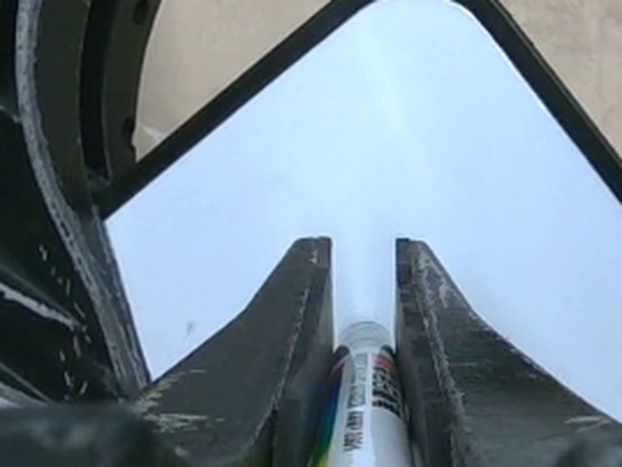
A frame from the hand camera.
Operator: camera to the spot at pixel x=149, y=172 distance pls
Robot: 22.0 centimetres.
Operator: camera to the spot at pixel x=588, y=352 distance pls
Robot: 19.0 centimetres.
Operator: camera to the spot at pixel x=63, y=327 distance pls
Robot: 22.1 centimetres.
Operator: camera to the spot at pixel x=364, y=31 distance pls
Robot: 20.1 centimetres.
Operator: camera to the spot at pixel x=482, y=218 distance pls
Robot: 19.5 centimetres.
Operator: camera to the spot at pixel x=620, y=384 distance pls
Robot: 18.9 centimetres.
